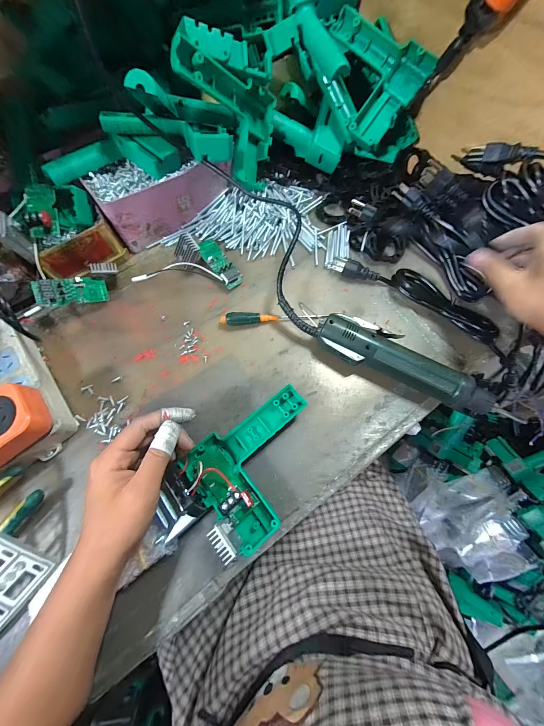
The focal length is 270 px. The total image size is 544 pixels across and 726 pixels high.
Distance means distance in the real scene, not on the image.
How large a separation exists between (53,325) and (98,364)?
95 mm

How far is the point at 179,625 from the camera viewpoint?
264mm

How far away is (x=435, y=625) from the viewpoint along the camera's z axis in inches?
11.73

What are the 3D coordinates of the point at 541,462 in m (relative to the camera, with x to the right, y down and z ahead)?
(0.685, 0.253, 0.682)

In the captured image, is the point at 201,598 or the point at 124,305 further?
the point at 124,305

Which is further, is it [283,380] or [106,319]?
[106,319]

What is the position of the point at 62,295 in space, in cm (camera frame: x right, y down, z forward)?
(-27.3, -8.8, 35.0)

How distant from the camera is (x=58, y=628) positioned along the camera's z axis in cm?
20.3

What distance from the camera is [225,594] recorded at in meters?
0.387

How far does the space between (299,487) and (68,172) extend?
48.1 cm

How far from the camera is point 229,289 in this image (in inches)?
15.13

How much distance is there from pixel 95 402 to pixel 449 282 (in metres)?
0.515

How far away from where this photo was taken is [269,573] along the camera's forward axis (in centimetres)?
37.3

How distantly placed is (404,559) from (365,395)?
0.238 m

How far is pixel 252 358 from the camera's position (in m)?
0.353

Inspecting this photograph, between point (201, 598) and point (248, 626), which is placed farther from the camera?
point (248, 626)

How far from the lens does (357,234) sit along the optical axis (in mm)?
415

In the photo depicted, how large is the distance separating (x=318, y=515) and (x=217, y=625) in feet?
0.652

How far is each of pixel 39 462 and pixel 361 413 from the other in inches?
15.27

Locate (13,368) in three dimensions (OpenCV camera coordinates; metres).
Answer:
(-0.309, 0.006, 0.321)

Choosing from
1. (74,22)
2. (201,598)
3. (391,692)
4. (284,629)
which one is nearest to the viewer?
(391,692)

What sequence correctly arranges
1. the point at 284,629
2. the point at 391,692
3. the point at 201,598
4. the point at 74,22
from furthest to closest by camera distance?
the point at 74,22
the point at 284,629
the point at 201,598
the point at 391,692

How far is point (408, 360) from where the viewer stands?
0.315m
